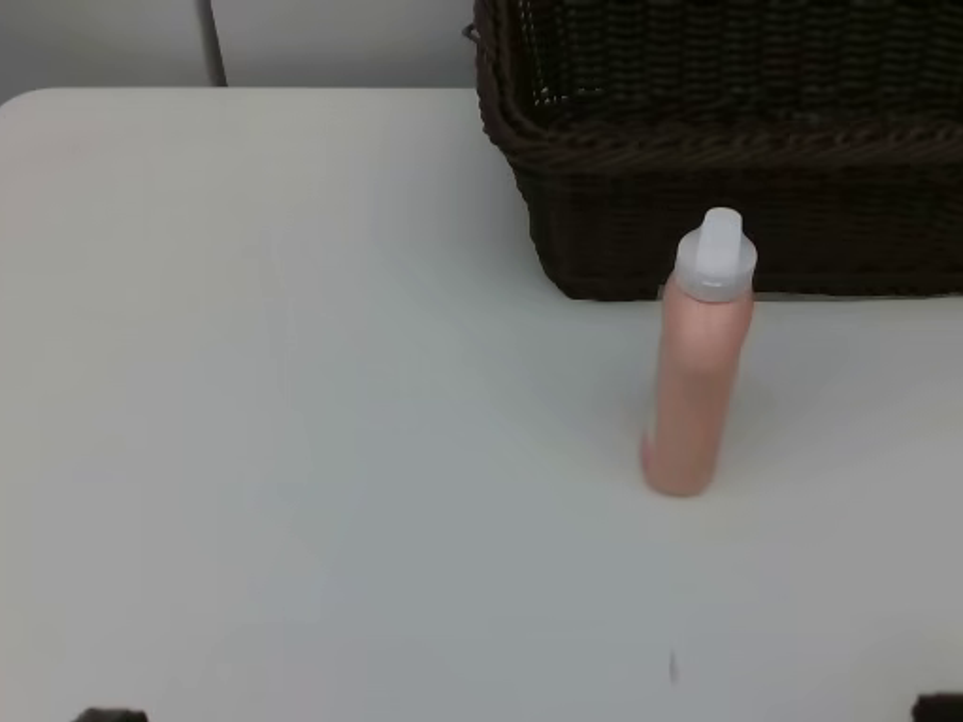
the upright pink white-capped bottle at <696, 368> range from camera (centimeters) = 41
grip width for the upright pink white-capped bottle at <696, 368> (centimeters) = 3
